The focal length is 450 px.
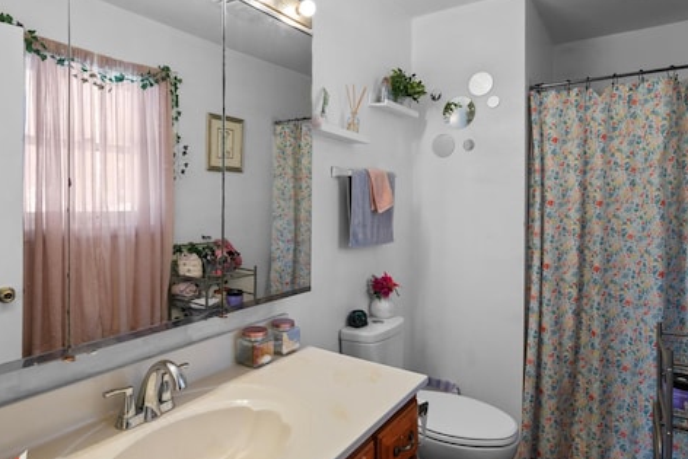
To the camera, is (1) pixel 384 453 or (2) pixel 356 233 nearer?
(1) pixel 384 453

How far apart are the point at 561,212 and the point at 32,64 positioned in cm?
235

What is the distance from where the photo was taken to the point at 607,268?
2.39 meters

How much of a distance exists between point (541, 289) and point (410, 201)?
0.84 meters

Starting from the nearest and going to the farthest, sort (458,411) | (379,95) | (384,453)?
(384,453) → (458,411) → (379,95)

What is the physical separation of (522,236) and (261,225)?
1460mm

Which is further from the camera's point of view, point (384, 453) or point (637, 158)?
point (637, 158)

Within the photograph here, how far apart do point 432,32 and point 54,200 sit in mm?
2275

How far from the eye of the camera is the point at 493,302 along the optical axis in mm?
2482

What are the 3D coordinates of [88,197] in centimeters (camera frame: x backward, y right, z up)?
(-104, -61, 8)

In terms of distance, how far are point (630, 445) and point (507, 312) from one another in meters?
0.83

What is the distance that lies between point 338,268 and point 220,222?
77 centimetres

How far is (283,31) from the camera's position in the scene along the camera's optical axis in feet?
5.33

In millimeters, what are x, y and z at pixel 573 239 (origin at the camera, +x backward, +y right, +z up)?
(-2372, 1178, -48)

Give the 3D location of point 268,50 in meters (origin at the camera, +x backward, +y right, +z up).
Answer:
(-1.57, -0.27, 0.65)

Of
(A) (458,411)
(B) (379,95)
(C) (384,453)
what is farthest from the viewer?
(B) (379,95)

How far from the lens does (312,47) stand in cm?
180

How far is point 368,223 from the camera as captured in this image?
209cm

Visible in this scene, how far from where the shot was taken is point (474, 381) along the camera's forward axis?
8.38ft

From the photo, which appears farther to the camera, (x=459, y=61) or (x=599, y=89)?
(x=599, y=89)

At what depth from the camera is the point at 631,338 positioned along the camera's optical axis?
231cm

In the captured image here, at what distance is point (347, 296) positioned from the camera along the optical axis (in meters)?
2.12

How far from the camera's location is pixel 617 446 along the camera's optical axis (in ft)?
7.76
